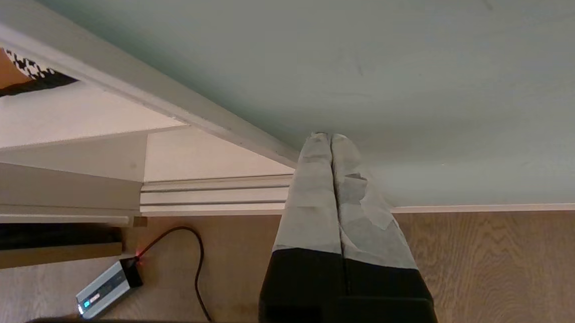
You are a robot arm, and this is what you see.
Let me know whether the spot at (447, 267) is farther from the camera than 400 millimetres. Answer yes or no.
yes

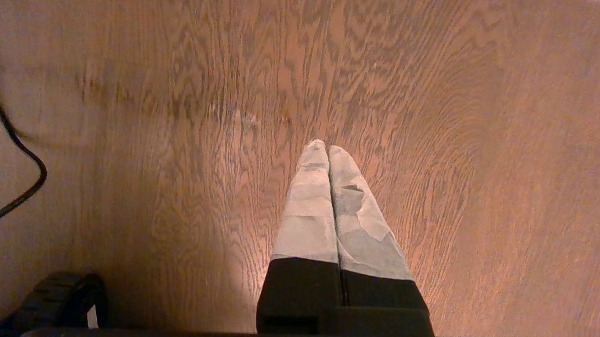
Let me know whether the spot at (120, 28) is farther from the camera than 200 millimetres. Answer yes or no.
yes

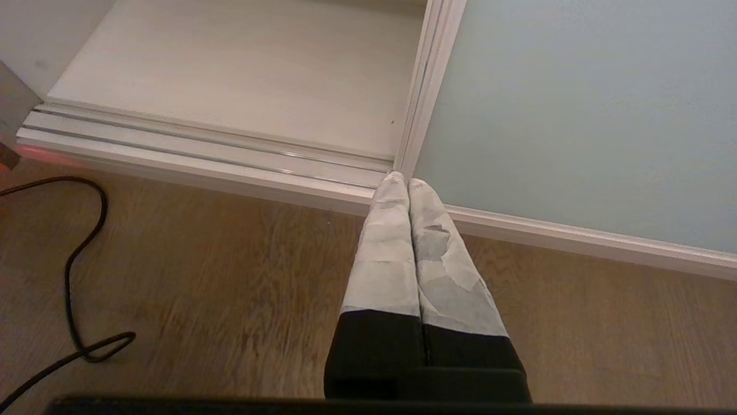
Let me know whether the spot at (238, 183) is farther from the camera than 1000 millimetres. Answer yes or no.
no

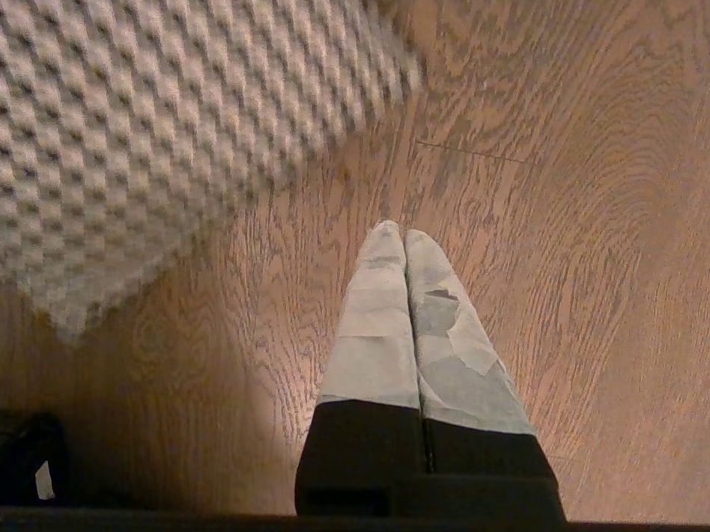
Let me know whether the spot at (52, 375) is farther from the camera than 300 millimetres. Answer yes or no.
yes

